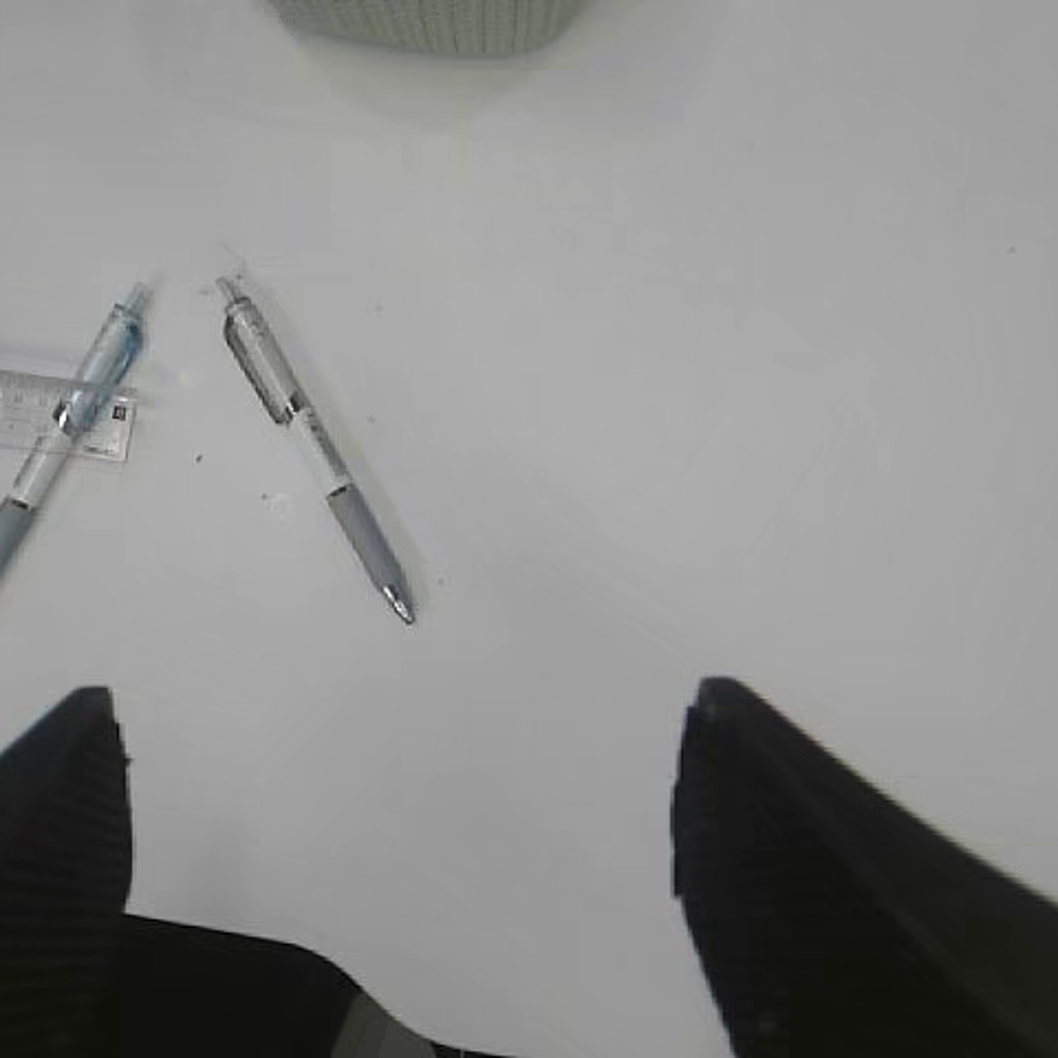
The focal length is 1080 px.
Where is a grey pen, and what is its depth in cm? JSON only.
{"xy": [252, 340], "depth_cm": 40.8}
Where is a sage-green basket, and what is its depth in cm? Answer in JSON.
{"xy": [501, 34], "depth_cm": 39.3}
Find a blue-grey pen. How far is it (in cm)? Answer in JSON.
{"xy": [115, 351], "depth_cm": 41.5}
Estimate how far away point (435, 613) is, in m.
0.399
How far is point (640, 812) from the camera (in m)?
0.384
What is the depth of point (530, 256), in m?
0.410
